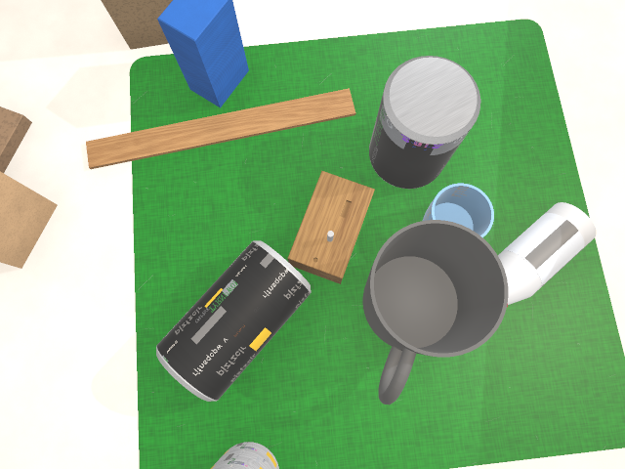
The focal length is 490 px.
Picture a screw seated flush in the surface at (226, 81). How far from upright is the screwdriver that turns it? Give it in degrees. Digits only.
90
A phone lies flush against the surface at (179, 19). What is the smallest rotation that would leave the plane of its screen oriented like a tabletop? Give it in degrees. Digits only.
0
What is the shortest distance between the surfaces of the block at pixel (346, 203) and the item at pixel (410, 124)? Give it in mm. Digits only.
22
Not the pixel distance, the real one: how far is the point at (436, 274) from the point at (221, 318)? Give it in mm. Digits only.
195
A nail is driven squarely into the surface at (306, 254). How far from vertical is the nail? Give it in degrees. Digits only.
0
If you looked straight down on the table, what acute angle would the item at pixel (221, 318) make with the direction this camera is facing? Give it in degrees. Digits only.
42
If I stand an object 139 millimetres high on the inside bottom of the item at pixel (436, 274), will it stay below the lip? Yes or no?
No.
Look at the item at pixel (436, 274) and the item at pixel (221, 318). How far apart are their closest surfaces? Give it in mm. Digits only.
45
